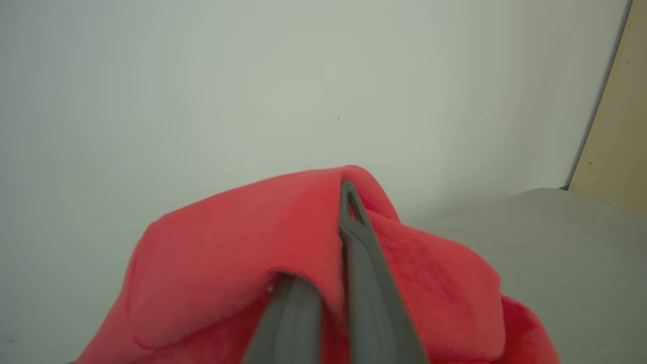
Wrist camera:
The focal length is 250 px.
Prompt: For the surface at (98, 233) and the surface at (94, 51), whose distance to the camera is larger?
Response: The surface at (98, 233).

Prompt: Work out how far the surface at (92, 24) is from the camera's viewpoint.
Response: About 13in.

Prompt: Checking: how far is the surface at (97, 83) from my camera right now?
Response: About 14in.

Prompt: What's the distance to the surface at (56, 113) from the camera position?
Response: About 14in.

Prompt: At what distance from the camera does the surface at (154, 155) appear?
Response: About 16in.

